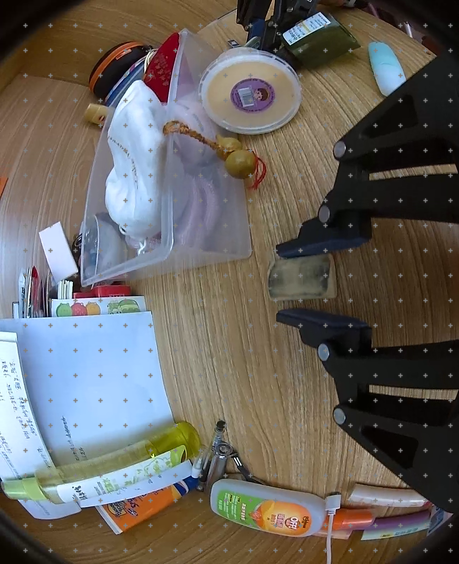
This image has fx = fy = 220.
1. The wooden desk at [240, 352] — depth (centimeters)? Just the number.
15.3
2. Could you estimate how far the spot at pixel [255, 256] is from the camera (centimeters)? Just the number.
14.7
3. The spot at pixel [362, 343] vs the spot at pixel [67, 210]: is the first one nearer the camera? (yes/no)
Yes
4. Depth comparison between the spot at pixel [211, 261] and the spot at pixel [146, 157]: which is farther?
spot at pixel [211, 261]
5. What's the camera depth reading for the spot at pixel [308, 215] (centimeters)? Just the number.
12.3
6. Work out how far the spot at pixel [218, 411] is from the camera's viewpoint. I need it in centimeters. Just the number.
16.5
